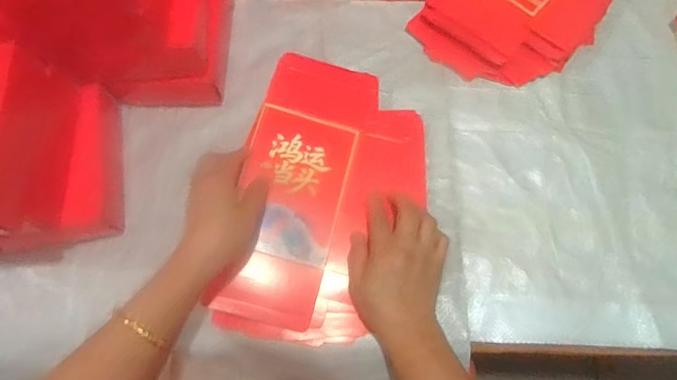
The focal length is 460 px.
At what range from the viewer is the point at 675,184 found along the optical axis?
0.53 meters

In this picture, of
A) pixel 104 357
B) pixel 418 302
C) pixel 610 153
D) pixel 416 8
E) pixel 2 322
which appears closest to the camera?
pixel 104 357

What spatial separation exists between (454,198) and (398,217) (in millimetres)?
88

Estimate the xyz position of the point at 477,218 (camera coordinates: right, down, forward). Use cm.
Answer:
(15.8, 3.3, 52.2)

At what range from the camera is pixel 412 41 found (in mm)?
606

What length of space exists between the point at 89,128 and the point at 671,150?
0.68 m

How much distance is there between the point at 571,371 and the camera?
1101mm

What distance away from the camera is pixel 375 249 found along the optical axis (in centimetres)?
47.4

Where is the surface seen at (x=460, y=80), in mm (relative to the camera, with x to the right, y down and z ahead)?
(155, -139, 580)

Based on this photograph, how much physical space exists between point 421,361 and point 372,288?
3.18 inches

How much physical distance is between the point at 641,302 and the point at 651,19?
0.37 m

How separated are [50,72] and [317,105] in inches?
11.16

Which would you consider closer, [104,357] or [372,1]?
[104,357]

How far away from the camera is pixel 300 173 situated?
0.52 metres

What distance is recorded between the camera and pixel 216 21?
60.0cm

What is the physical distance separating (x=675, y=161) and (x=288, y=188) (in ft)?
1.50

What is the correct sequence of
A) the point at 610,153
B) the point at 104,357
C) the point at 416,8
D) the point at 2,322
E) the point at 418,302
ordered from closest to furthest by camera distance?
1. the point at 104,357
2. the point at 418,302
3. the point at 2,322
4. the point at 610,153
5. the point at 416,8

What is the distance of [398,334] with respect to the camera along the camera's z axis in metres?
0.44

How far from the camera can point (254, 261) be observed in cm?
49.5

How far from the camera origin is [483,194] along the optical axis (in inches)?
21.18

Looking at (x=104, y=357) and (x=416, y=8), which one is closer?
(x=104, y=357)

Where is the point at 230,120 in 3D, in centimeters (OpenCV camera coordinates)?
(-13.7, -8.9, 58.2)

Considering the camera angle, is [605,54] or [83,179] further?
[605,54]
